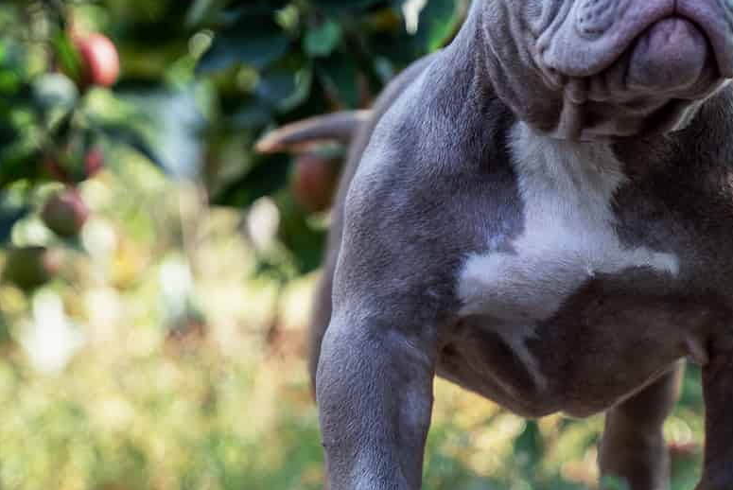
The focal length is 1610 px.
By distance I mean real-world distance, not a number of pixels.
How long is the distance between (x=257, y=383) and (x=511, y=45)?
362 cm

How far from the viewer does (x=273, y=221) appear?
4.36 meters

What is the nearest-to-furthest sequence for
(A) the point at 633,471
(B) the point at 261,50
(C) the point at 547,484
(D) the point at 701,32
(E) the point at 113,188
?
(D) the point at 701,32
(A) the point at 633,471
(B) the point at 261,50
(C) the point at 547,484
(E) the point at 113,188

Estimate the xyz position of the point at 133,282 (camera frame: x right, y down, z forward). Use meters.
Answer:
(-0.93, 0.15, 6.48)

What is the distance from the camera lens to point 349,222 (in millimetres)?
2237

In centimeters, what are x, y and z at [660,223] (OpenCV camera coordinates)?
(39, -3, 215)

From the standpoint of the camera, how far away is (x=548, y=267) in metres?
2.14

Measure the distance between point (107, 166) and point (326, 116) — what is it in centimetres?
237

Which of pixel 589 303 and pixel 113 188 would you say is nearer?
pixel 589 303

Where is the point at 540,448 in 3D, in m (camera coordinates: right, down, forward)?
(0.41, 0.48, 3.80)

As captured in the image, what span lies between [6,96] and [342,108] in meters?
0.92

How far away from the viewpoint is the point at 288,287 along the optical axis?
5.38m

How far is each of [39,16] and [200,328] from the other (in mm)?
2230

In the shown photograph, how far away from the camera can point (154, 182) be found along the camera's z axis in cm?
727

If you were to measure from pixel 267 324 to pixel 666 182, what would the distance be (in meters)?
4.58

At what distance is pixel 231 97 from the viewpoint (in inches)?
155

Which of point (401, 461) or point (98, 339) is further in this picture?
point (98, 339)

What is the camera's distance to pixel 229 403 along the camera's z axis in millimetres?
5271

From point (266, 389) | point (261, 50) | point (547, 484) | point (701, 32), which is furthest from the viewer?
point (266, 389)

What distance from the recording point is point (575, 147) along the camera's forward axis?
2.15m

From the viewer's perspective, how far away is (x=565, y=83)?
1999mm

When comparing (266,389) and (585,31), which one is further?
(266,389)

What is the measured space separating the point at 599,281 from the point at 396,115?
41 cm
